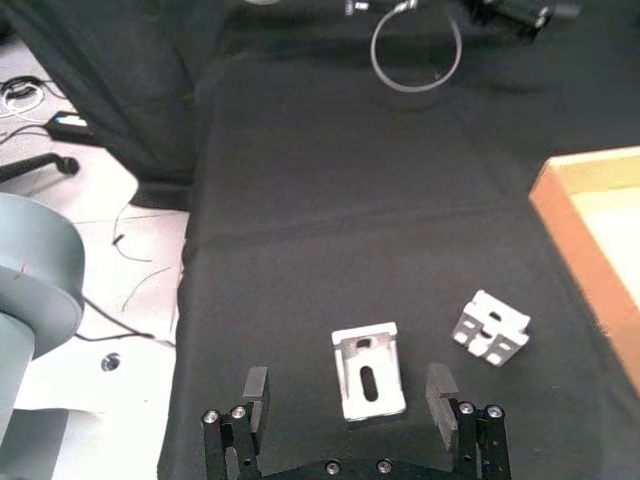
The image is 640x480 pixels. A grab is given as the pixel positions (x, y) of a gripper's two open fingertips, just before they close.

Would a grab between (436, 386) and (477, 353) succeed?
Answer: No

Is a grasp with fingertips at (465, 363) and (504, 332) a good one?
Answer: Yes

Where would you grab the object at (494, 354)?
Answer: [[468, 383], [502, 317]]

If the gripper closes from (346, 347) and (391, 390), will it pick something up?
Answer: No

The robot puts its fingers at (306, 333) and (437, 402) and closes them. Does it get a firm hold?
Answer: Yes

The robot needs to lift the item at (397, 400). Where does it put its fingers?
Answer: [[320, 386], [415, 370]]

